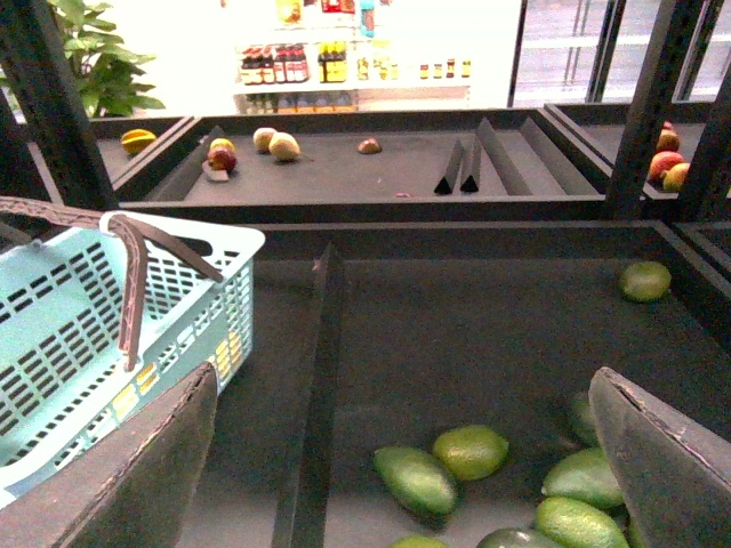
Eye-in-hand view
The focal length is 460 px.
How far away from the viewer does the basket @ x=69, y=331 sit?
0.610 meters.

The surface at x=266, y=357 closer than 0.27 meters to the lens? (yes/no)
No.

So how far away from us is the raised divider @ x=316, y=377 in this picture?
0.567 meters.

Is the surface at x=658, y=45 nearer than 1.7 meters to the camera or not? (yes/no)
Yes.

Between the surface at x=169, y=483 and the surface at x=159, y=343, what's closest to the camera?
The surface at x=169, y=483.

